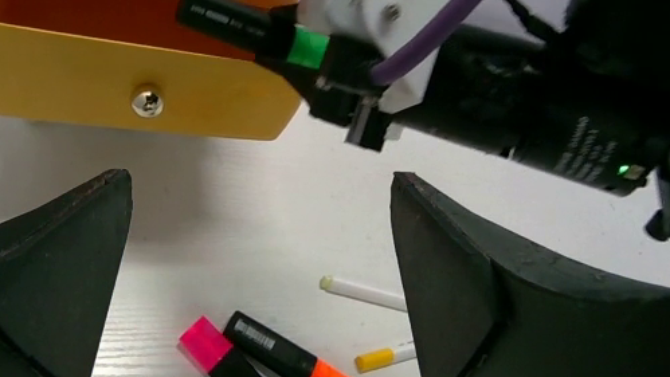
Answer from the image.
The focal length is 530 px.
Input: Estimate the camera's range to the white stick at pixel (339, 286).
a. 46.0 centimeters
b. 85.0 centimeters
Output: a
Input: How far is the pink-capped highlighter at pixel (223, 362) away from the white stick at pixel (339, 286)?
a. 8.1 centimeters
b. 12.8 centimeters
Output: b
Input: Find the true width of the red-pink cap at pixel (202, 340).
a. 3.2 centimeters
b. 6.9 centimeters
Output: a
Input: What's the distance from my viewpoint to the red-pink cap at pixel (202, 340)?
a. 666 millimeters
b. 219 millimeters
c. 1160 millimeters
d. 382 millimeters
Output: d
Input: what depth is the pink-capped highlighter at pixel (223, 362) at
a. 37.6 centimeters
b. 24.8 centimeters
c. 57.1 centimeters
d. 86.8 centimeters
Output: a
